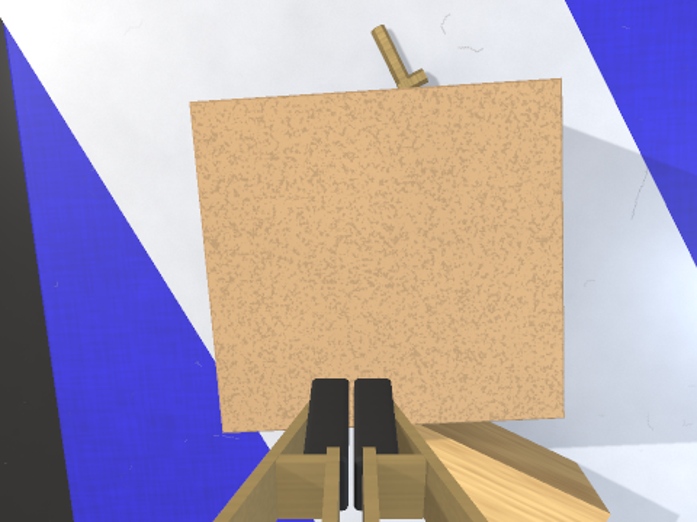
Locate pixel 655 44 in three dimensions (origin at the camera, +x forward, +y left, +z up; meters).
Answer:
(0.289, -0.151, 0.107)

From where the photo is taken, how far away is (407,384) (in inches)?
8.98

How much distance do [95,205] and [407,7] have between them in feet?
0.621

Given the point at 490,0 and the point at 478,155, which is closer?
the point at 478,155

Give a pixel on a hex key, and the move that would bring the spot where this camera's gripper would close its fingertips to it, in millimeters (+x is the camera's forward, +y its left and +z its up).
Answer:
[397,61], offset (181, -23, 123)

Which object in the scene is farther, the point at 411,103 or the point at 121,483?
the point at 121,483

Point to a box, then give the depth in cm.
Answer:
(386, 250), 22.0 cm

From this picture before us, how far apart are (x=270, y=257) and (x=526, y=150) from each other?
10.1 centimetres

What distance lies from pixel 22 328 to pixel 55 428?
198mm

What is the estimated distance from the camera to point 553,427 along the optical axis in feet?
1.058

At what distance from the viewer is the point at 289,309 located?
0.226m

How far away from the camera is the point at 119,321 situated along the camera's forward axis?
0.326 meters

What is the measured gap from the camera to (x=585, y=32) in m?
0.290

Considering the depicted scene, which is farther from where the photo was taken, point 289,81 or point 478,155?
point 289,81

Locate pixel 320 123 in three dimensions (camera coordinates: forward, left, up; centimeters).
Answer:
(21.4, 1.0, 4.9)

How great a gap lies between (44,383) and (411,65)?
3.493 ft

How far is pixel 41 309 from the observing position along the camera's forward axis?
109.7 centimetres

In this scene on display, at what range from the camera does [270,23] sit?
0.297 meters

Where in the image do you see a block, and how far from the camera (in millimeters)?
[513, 474], 276 millimeters

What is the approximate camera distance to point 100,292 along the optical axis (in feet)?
1.064
